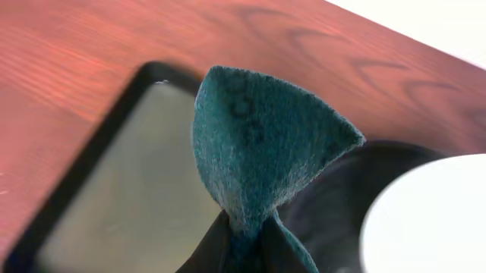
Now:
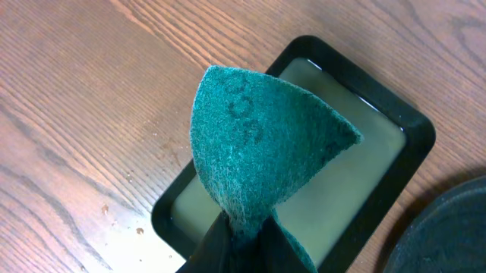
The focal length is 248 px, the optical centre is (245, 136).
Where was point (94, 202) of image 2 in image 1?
out of view
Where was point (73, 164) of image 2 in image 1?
out of view
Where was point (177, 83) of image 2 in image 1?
[30, 128]
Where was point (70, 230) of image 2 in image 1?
out of view
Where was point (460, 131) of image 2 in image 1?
hidden
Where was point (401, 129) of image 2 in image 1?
hidden
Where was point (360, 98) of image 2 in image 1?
hidden
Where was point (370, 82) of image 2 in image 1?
hidden
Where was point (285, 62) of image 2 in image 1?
[142, 88]
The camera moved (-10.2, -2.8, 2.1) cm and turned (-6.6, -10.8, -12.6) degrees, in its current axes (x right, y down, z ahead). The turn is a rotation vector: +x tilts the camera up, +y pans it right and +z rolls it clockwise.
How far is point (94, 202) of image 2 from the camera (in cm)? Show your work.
Match in image 1: out of view, so can't triangulate
Estimated depth ~ 28.3 cm
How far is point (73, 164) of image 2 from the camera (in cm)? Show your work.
Match in image 1: out of view, so can't triangulate
Estimated depth ~ 28.9 cm
